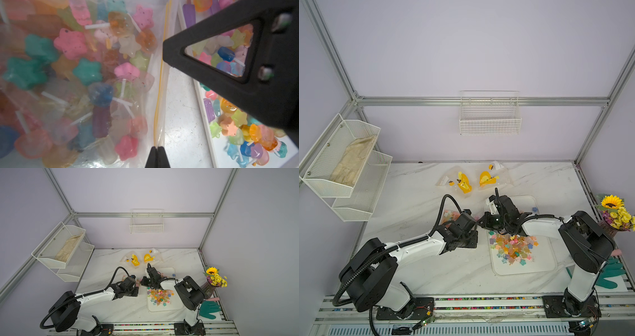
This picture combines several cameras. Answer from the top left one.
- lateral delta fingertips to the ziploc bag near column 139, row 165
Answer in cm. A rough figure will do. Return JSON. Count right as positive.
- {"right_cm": -2}
